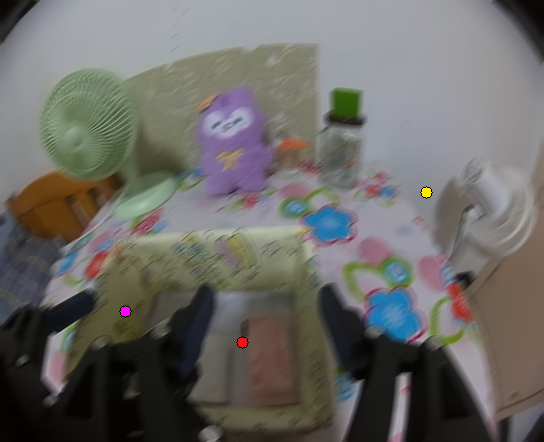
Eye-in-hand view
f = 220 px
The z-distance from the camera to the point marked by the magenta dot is 168 millimetres.
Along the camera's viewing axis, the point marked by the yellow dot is 549 millimetres out.
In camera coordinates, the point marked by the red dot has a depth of 188 millimetres.
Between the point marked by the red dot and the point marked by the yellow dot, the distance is 663 millimetres.
